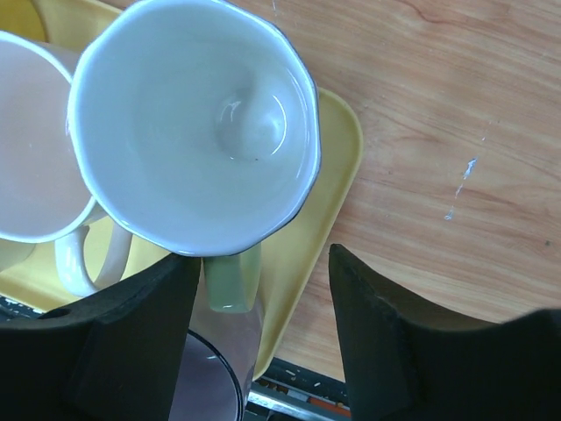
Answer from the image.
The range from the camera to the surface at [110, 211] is 114mm.
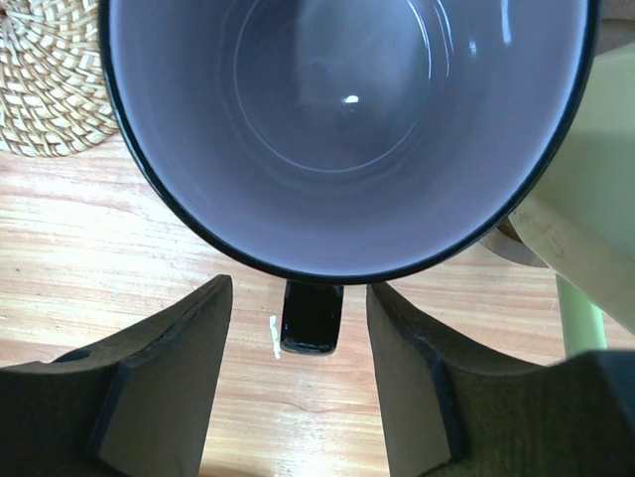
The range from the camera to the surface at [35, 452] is 50mm.
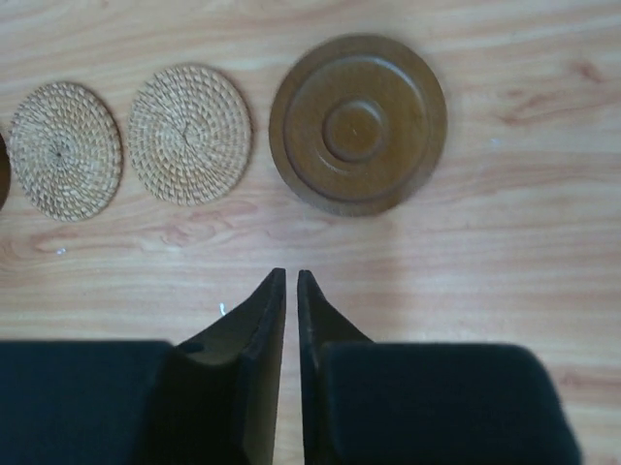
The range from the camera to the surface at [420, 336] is 250mm.
